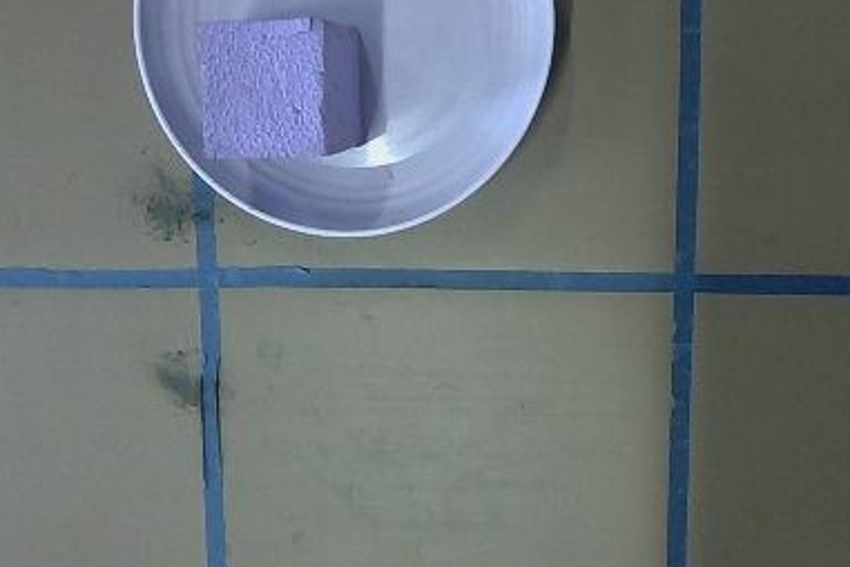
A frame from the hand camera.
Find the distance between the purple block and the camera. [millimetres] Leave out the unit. 445
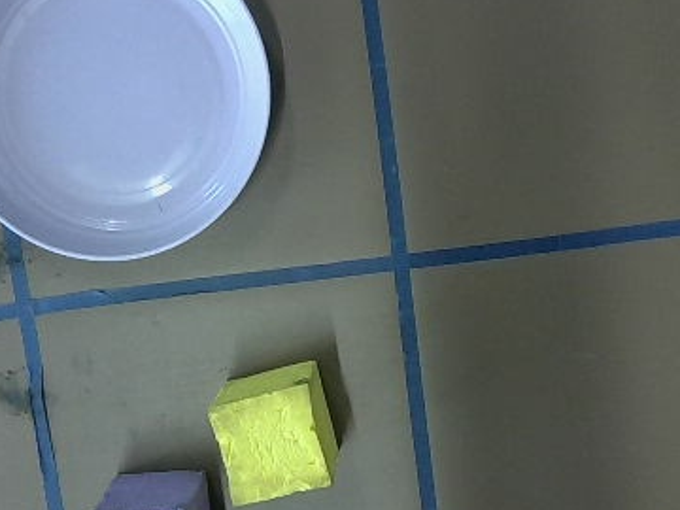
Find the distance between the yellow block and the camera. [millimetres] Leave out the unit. 500
